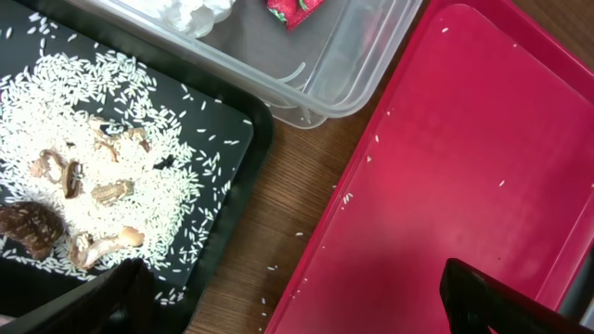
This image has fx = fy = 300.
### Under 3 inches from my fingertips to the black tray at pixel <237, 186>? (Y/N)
N.

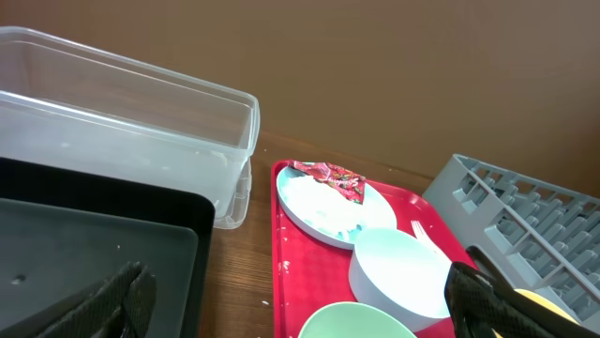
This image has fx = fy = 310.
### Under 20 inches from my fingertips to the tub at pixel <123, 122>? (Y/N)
Y.

